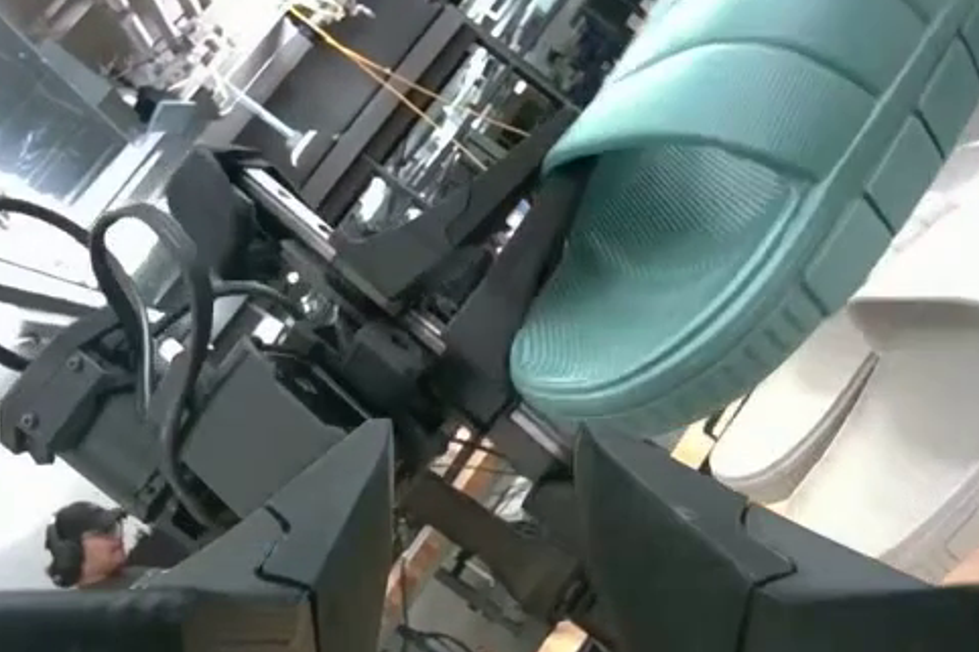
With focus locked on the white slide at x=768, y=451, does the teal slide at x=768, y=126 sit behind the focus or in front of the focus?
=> in front of the focus
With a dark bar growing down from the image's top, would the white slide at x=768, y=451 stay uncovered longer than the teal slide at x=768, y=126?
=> yes
